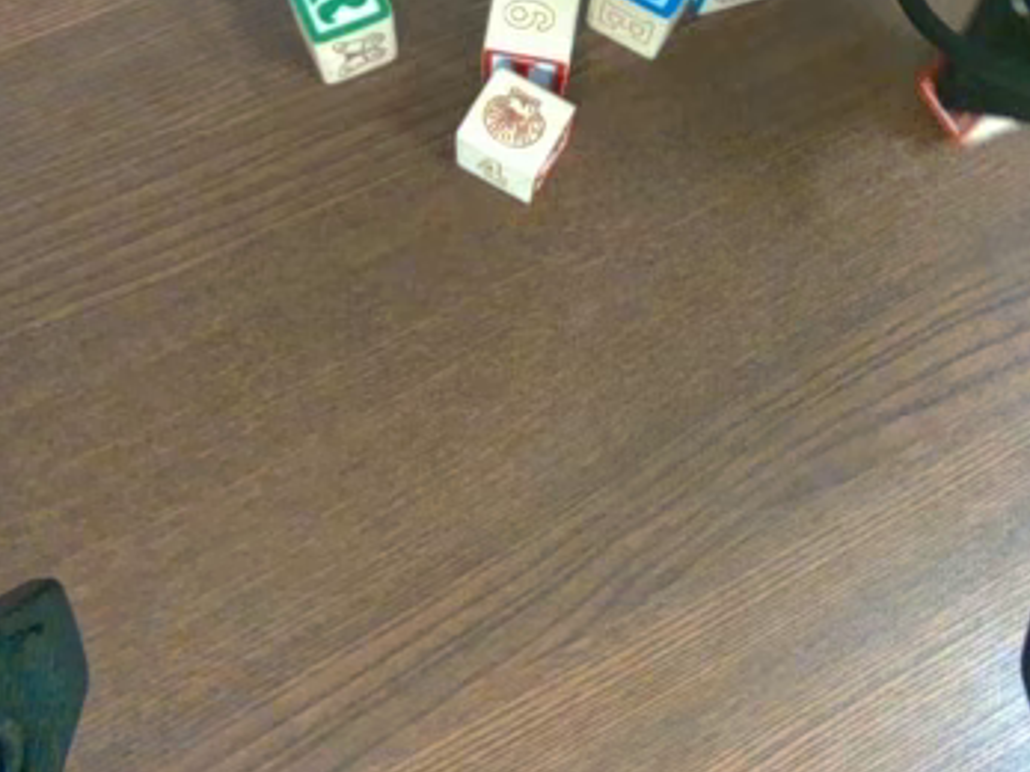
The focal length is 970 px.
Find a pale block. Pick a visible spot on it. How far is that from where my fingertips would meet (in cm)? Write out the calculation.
Where the fingertips would meet: pixel (551, 628), depth ≈ 9.5 cm
Pale block: pixel (515, 132), depth ≈ 32.2 cm
Ahead = object depth - fingertip depth = 32.2 - 9.5 = 22.7 cm
Right of the fingertips ≈ -1.4 cm
Down from the fingertips ≈ -8.5 cm
Distance = sqrt(ahead^2 + right^2 + down^2) = sqrt(22.7^2 + (-1.4)^2 + (-8.5)^2) = 24.3 cm
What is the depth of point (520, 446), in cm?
32.7
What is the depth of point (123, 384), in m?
0.322
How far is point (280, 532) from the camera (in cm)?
31.4
